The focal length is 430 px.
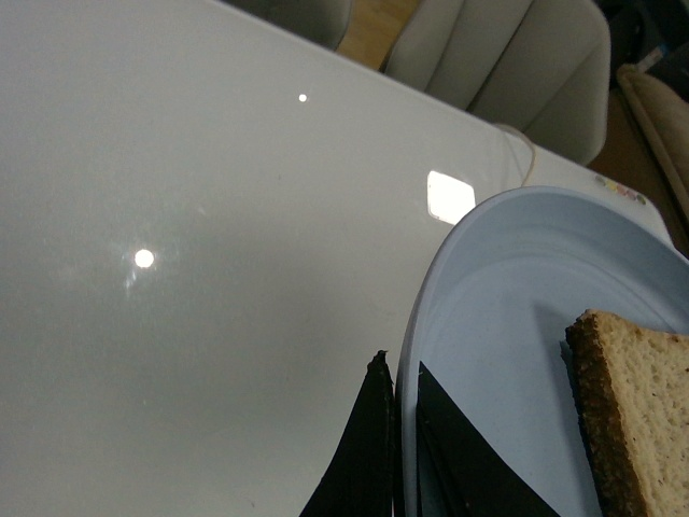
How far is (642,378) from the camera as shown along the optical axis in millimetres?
142

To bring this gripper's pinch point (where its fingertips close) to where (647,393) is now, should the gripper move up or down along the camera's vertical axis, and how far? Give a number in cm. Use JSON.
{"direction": "down", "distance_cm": 2.1}

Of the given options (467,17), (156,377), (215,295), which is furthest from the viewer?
(467,17)

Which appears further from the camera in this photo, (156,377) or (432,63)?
(432,63)

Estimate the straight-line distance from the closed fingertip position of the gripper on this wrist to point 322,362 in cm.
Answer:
29.4

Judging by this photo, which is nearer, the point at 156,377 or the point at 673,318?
the point at 673,318

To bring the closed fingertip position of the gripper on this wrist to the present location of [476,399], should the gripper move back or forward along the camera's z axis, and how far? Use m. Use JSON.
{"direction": "forward", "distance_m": 0.022}

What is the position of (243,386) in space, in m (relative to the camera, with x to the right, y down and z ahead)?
(-0.081, 0.098, 0.346)

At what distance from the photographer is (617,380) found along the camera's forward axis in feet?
0.441

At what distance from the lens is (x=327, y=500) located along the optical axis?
0.061 meters

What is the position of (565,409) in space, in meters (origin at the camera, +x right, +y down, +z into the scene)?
(0.071, 0.047, 0.137)

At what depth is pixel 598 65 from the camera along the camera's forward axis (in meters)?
0.797

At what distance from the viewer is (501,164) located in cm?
67.5

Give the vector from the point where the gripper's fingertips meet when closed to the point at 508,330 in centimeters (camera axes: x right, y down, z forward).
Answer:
(4.6, 0.1, 4.1)

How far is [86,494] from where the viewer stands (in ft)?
0.903

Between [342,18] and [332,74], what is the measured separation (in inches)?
5.50

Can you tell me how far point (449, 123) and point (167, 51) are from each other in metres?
0.408

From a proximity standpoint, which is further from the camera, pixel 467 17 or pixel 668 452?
pixel 467 17

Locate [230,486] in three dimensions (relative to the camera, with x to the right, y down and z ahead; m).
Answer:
(-0.083, 0.161, 0.311)

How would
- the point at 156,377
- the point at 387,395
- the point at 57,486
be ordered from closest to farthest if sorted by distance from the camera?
the point at 387,395 < the point at 57,486 < the point at 156,377

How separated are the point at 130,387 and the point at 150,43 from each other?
392 mm

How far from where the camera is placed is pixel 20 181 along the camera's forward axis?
35.2 cm

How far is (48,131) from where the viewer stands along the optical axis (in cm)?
38.4

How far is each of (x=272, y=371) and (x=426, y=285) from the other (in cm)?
29.0

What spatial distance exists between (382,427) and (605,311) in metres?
0.119

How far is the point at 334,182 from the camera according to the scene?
1.651 ft

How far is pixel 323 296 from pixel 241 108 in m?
0.249
